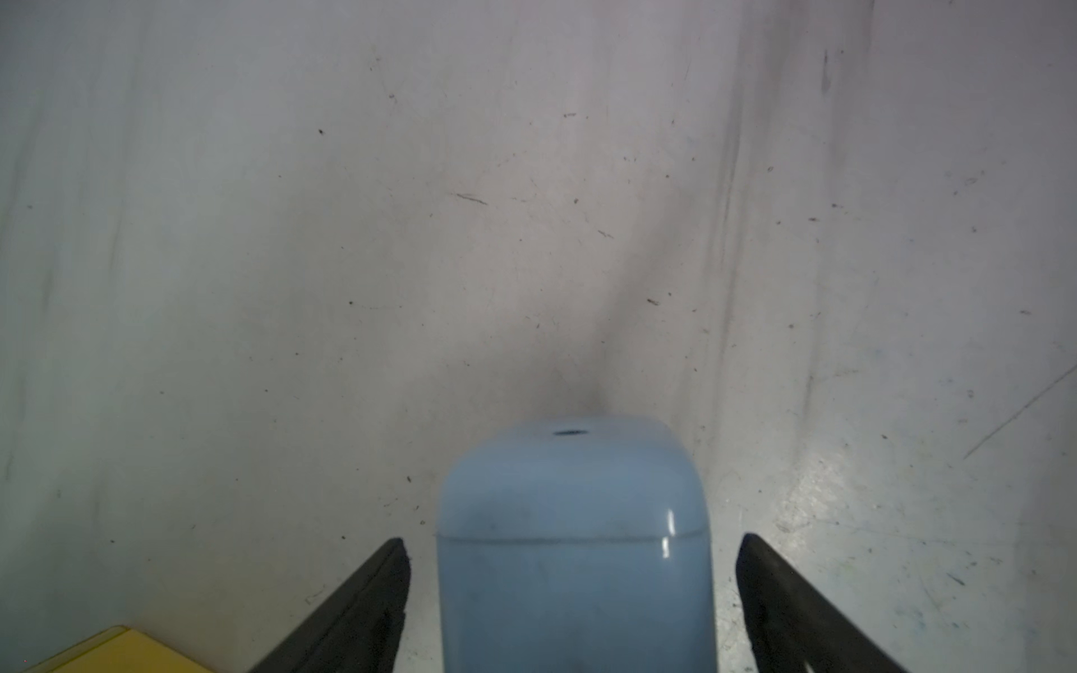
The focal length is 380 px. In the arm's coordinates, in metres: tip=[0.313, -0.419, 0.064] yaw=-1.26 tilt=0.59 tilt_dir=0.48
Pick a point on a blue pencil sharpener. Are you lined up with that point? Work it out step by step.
Blue pencil sharpener: pixel (571, 484)
Where the gripper would land: (558, 552)
Error right in the image ≈ 0.006 m
Error up in the image ≈ 0.023 m
Image right, in the arm's axes = (cos(yaw), sin(yaw)) = (cos(-1.26), sin(-1.26)) = (0.306, -0.952)
Image up, in the arm's axes = (-sin(yaw), cos(yaw)) = (0.952, 0.306)
Move = error right × image right + error up × image up = 0.006 × (0.306, -0.952) + 0.023 × (0.952, 0.306) = (0.024, 0.001) m
Target = tip + move = (0.313, -0.419) + (0.024, 0.001) = (0.337, -0.418) m
Distance to move = √(0.024² + 0.001²) = 0.024 m
Lined up (within 0.02 m)? 0.024 ≥ 0.02, so no
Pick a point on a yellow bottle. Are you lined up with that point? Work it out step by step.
Yellow bottle: pixel (111, 649)
Where the gripper would land: (558, 552)
Error right in the image ≈ -0.177 m
Error up in the image ≈ -0.054 m
Image right, in the arm's axes = (cos(yaw), sin(yaw)) = (cos(-1.26), sin(-1.26)) = (0.306, -0.952)
Image up, in the arm's axes = (-sin(yaw), cos(yaw)) = (0.952, 0.306)
Move = error right × image right + error up × image up = -0.177 × (0.306, -0.952) + (-0.054) × (0.952, 0.306) = (-0.106, 0.152) m
Target = tip + move = (0.313, -0.419) + (-0.106, 0.152) = (0.207, -0.267) m
Distance to move = √((-0.106)² + 0.152²) = 0.185 m
Lined up (within 0.02 m)? 0.185 ≥ 0.02, so no
